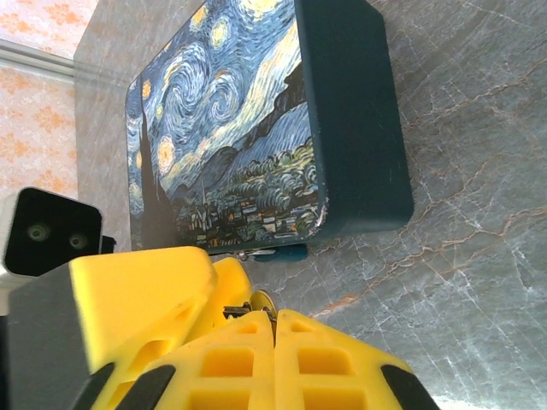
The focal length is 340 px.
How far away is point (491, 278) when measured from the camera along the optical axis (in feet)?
0.46

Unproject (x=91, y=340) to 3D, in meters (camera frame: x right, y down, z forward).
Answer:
(-0.047, 0.035, 0.083)

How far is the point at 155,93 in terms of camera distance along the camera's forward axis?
0.21 metres

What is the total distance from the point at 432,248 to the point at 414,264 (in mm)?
12

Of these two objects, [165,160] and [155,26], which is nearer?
[165,160]

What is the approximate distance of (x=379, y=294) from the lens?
0.18 meters

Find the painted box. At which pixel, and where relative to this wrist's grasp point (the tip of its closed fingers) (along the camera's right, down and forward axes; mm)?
(257, 128), offset (-8, -66, 45)

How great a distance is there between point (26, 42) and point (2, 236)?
719mm

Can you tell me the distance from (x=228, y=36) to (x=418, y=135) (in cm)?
10.3

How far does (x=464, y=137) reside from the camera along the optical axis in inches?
5.92

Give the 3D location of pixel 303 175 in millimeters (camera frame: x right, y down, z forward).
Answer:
(10, -10, 120)

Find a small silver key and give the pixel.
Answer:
(261,301)

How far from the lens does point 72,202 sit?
166 millimetres

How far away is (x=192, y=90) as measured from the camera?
177 millimetres

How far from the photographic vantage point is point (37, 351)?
0.301 feet

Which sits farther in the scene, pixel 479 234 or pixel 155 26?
pixel 155 26

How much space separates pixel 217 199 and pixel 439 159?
0.351 ft

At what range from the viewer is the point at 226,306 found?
11.4cm

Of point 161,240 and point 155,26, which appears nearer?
point 161,240
